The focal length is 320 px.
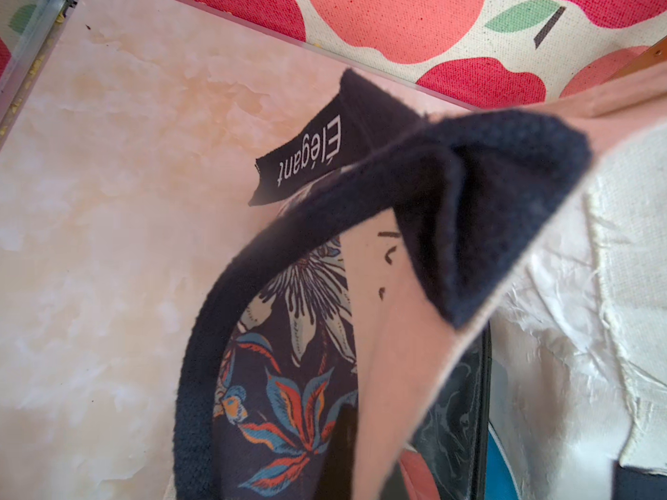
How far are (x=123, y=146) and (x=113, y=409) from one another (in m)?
0.20

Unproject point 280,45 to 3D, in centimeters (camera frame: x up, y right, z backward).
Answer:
(21.4, -5.7, -35.2)

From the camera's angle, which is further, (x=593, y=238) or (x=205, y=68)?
(x=205, y=68)

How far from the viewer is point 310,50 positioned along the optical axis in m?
0.36

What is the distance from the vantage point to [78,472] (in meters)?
0.24

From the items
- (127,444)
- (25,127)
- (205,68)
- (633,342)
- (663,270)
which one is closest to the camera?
(663,270)

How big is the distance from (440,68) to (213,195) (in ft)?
1.01

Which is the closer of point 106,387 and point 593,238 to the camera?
point 593,238

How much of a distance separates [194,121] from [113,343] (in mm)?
193

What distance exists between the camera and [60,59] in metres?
0.30

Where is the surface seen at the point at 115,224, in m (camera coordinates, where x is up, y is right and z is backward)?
(0.020, -0.179, -0.277)

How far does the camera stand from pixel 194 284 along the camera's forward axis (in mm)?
281

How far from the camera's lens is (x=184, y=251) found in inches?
11.20

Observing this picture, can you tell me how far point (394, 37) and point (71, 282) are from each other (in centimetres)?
38.6

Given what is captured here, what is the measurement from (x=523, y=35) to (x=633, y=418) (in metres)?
0.36

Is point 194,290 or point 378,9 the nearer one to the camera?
point 194,290

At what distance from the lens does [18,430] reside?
0.24 meters

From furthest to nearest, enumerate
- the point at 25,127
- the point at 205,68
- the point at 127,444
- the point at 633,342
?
the point at 205,68 > the point at 25,127 > the point at 127,444 > the point at 633,342

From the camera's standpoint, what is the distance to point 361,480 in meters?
0.07

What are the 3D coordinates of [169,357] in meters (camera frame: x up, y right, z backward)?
(-0.078, -0.128, -0.265)

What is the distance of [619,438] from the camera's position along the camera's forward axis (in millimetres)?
142

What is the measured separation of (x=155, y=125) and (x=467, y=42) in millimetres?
341

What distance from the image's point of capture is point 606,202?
0.300ft
